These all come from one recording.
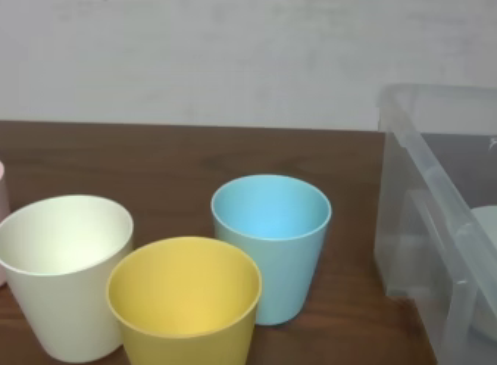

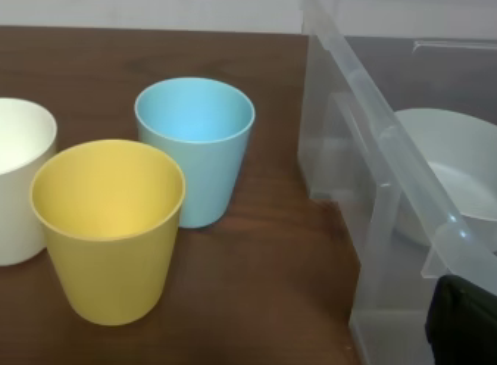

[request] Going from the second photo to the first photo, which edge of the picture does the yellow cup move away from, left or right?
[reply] left
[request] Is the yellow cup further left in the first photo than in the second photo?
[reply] no
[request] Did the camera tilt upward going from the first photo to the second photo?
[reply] no
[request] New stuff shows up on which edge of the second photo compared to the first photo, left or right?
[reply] right
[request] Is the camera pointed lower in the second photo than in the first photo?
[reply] yes
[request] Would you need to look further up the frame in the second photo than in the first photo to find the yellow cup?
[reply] yes
